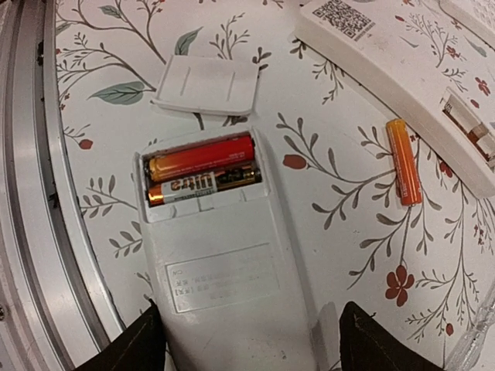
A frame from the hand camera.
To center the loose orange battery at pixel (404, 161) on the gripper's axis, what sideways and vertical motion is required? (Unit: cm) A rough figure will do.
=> It needs 7 cm right and 5 cm up.
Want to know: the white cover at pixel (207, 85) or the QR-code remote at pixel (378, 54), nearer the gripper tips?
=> The white cover is nearer.
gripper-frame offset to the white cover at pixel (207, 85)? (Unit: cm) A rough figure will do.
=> Measured from the fingertips in the gripper's frame, the white cover at pixel (207, 85) lies 2 cm left, 8 cm up and 7 cm forward.
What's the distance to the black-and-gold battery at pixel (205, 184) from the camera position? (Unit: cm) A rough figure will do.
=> I'd estimate 10 cm.
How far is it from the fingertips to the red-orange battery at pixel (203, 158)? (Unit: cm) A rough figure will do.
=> My estimate: 7 cm.
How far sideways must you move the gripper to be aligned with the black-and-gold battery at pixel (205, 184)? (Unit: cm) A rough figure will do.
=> It comes to 2 cm left.
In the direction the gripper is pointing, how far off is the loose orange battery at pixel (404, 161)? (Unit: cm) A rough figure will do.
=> 4 cm ahead.
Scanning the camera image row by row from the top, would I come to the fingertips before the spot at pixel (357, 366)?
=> Yes.
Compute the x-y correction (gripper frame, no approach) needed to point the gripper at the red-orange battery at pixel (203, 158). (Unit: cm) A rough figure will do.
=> Move 2 cm left and 5 cm up.
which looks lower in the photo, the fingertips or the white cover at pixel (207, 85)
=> The fingertips are lower in the photo.
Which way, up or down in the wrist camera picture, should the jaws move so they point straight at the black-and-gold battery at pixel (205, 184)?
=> Up, in the image.
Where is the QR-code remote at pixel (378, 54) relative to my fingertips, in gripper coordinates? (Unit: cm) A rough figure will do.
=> You'd move 6 cm right, 10 cm up and 6 cm forward.
